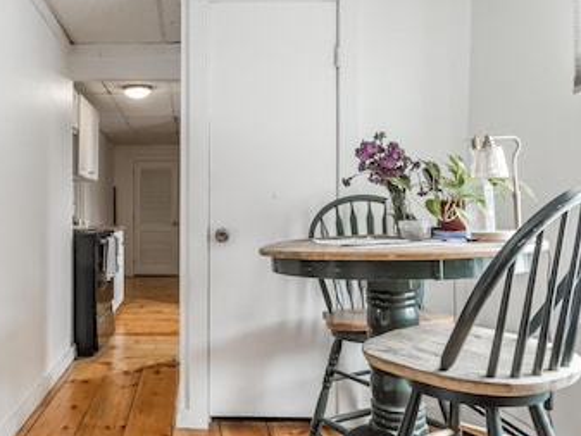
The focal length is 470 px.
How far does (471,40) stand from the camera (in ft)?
7.74

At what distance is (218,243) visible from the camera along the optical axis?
7.15 ft

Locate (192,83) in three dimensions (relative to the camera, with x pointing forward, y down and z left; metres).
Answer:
(2.13, -0.62, 0.46)

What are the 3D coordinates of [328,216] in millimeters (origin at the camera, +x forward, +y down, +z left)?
(2250, -8, -152)

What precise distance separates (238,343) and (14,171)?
1299 millimetres

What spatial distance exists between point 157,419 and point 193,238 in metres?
0.89

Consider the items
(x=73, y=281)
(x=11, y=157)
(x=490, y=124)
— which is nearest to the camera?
(x=11, y=157)

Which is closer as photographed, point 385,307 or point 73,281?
point 385,307

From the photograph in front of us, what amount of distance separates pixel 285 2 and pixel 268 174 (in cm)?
80

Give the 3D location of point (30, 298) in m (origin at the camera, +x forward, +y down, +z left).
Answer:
(2.13, 0.40, 1.29)

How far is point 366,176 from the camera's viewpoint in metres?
2.28

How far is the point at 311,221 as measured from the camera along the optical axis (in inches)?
89.0

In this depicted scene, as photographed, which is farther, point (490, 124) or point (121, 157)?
point (121, 157)

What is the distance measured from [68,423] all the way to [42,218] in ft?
3.50

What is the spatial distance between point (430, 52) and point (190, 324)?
1.68m

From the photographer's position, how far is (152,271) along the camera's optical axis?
24.2 ft

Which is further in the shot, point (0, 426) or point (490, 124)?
point (490, 124)

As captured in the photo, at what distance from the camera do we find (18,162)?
1.98 m

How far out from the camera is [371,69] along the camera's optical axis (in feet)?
7.56

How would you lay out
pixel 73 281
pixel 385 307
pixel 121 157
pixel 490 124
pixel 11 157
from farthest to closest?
pixel 121 157 → pixel 73 281 → pixel 490 124 → pixel 11 157 → pixel 385 307

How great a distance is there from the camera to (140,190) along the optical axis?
7.40 metres

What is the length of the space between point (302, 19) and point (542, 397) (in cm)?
176

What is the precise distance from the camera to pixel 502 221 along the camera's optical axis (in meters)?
2.26
